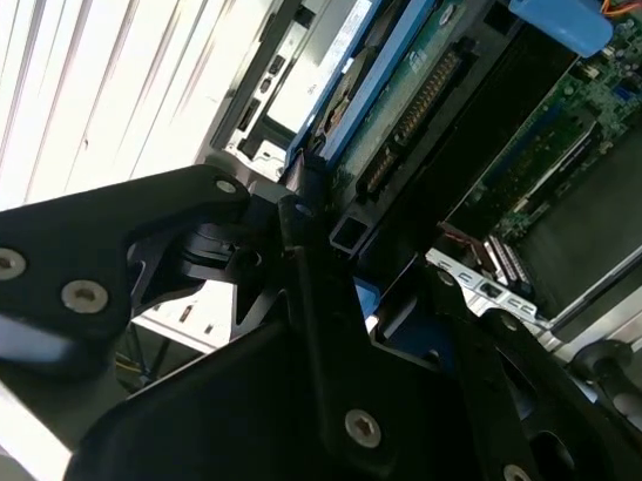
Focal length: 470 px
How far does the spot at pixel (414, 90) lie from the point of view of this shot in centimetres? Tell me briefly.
Approximately 11.9 cm.
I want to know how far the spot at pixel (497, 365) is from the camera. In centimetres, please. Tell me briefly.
I'd estimate 9.8 cm.
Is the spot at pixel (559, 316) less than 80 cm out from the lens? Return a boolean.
True
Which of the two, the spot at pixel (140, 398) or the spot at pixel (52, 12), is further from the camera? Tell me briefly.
The spot at pixel (52, 12) is the more distant one.
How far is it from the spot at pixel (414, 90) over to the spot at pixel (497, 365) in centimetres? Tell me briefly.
About 6.9 cm, straight-line.
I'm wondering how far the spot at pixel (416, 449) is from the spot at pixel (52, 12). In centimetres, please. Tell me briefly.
The distance is about 53.3 cm.
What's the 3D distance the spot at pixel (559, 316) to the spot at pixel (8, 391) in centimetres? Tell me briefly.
roughly 43.7 cm
